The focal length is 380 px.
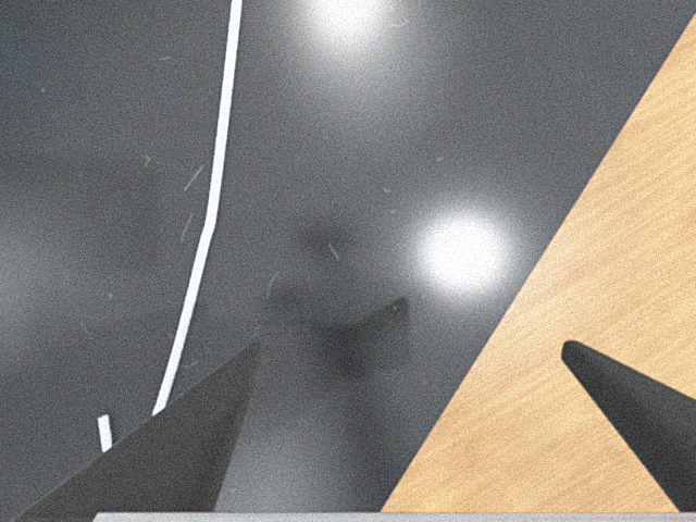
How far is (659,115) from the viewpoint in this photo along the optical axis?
8.20 inches

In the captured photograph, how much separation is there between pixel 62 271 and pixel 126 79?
102 millimetres

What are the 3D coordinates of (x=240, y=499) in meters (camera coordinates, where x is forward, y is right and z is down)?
(0.205, -0.057, 0.128)

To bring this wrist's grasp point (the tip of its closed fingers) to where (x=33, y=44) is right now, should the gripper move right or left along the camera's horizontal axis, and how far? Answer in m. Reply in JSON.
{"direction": "left", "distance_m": 0.175}

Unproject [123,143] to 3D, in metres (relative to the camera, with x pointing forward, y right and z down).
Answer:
(0.192, -0.113, -0.059)

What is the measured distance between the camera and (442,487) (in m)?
0.213

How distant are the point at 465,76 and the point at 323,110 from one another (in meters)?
0.077

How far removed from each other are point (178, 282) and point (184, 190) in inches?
1.85

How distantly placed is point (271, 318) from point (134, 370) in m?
0.076

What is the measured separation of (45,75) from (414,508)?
296 mm

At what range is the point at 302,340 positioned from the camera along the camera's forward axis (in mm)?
202

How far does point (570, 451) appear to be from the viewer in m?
0.216

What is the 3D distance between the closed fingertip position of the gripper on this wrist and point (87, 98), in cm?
19.8

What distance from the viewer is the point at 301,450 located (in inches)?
8.08

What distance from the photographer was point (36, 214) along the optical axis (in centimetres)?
19.2

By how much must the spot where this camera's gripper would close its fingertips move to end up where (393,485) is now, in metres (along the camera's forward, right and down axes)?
(0.088, 0.004, 0.094)

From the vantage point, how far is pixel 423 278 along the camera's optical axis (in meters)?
0.204

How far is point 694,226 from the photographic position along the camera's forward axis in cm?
21.3

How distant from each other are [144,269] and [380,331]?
0.126m

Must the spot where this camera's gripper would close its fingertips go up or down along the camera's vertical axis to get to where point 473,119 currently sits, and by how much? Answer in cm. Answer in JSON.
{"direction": "up", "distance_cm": 10.3}

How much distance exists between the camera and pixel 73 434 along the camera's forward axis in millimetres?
198

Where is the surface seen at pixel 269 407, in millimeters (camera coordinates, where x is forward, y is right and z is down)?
(203, -42, 78)
